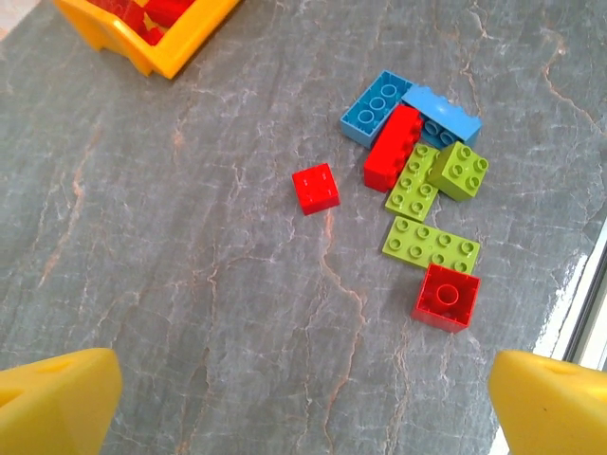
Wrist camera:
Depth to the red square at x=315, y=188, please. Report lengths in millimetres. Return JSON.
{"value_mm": 300}
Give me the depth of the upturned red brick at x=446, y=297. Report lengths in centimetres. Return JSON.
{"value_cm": 23.8}
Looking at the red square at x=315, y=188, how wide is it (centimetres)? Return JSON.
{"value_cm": 3.3}
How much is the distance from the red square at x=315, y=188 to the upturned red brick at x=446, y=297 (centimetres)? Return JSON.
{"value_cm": 12.8}
